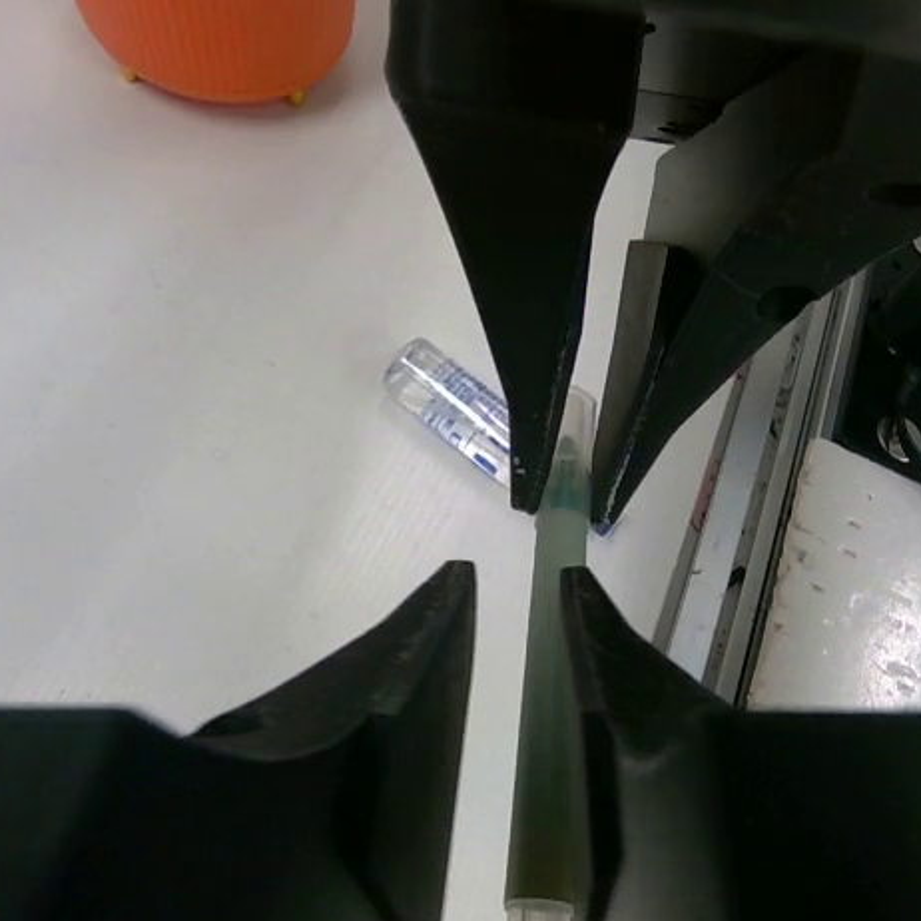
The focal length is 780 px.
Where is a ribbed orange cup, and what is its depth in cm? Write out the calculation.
Pixel: (220, 50)
Edge pixels: (108, 51), (341, 51)
Size in pixels = 341 - 108 = 233 px
Physical size ≈ 11.7 cm
Distance from the camera = focal length × physical size / size in pixels = 780 × 11.7 / 233 = 39.2 cm
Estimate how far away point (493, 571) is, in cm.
35.7
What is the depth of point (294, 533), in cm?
34.2
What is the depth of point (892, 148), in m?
0.07
